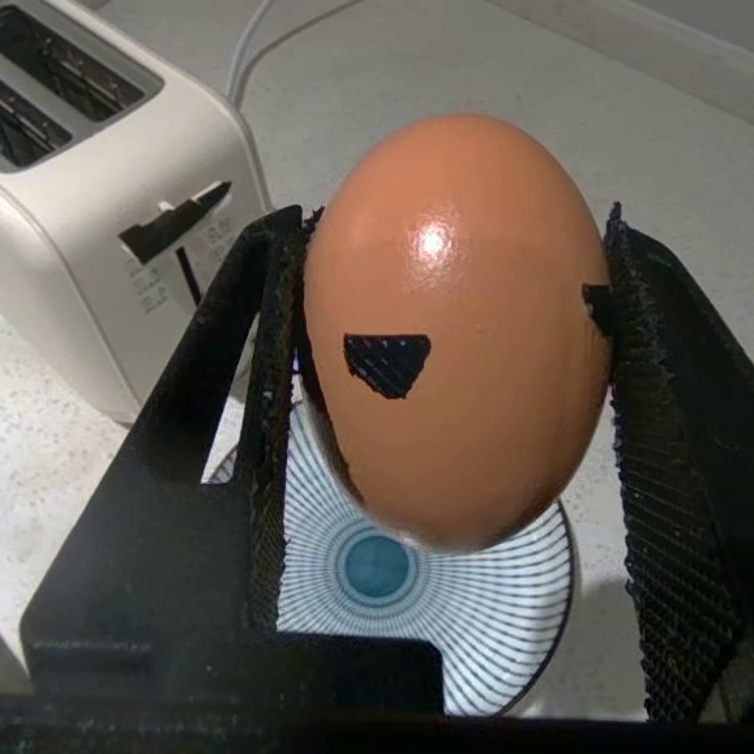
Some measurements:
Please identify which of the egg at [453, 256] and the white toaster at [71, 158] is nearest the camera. The egg
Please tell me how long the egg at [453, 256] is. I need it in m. Approximately 0.055 metres
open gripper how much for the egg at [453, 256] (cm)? Approximately 3.4 centimetres
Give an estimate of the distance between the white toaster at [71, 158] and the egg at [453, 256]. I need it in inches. Approximately 12.6 inches
